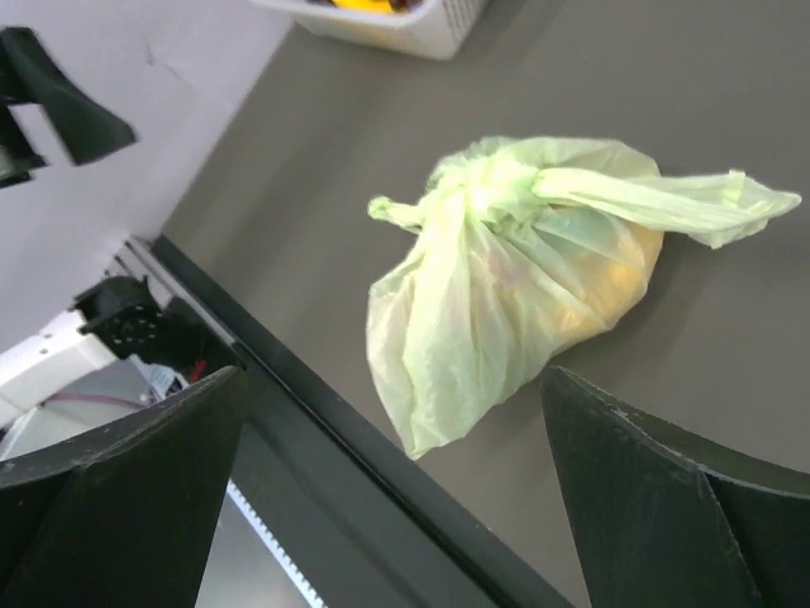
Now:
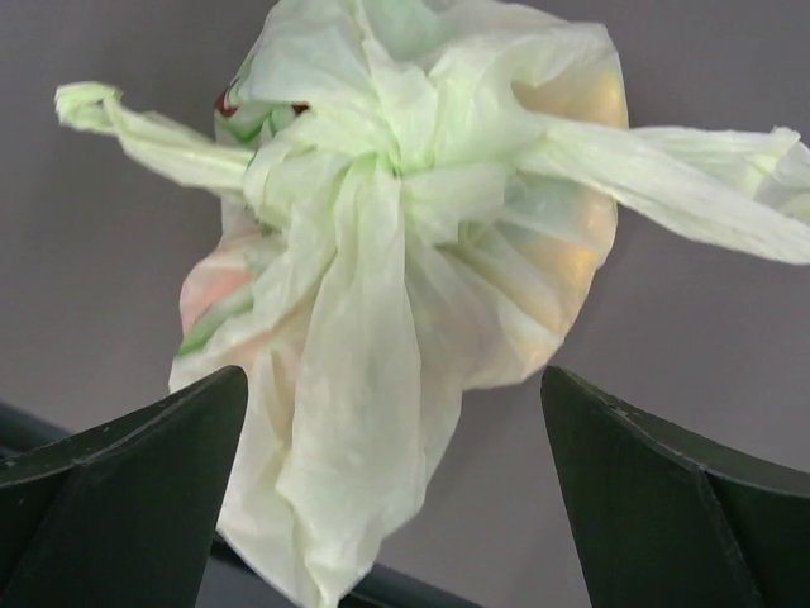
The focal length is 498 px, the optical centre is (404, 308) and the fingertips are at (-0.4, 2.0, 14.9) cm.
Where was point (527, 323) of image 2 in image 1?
[551, 283]
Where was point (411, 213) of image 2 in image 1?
[469, 204]
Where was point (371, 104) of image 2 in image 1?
[463, 169]
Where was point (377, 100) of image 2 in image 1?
[466, 167]
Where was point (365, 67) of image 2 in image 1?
[466, 159]
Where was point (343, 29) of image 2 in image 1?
[466, 150]
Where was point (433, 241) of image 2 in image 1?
[480, 218]
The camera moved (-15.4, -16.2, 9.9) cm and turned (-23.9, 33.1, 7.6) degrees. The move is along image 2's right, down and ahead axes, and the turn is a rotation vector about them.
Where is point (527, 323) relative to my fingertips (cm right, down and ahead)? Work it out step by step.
In image 1: (551, 283)
Lens distortion: small
Without the rotation = (551, 283) rotated by (23.9, -33.1, -7.6) degrees = (230, 49)
Shift in x = 230 - 527 = -297 px
Pixels from centre = 230 - 404 = -174 px
Depth = (focal length * move right - pixels from centre * move ahead) / shift = (498 * (-15.4) - (-174) * 9.9) / (-297) = (-7669.2 - (-1722.6)) / (-297) = -5946.6 / (-297) = 20.0 cm
Right of the camera = (x - centre x) * depth / focal length = (527 - 404) * 20.0 / 498 = 4.9 cm
Down from the camera = (y - centre y) * depth / focal length = (323 - 308) * 20.0 / 498 = 0.6 cm
Offset = (right, down, depth) - fingertips = (4.9, 0.6, 20.0) - (-0.4, 2.0, 14.9) = (5.3, -1.4, 5.1) cm
Between the fingers? no
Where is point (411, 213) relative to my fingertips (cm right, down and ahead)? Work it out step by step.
In image 1: (469, 204)
Lens distortion: small
Without the rotation = (469, 204) rotated by (23.9, -33.1, -7.6) degrees = (101, -75)
Shift in x = 101 - 411 = -310 px
Pixels from centre = 101 - 404 = -303 px
Depth = (focal length * move right - pixels from centre * move ahead) / shift = (498 * (-15.4) - (-303) * 9.9) / (-310) = (-7669.2 - (-2999.7)) / (-310) = -4669.5 / (-310) = 15.1 cm
Right of the camera = (x - centre x) * depth / focal length = (411 - 404) * 15.1 / 498 = 0.2 cm
Down from the camera = (y - centre y) * depth / focal length = (213 - 308) * 15.1 / 498 = -2.9 cm
Offset = (right, down, depth) - fingertips = (0.2, -2.9, 15.1) - (-0.4, 2.0, 14.9) = (0.6, -4.9, 0.2) cm
Between the fingers? no
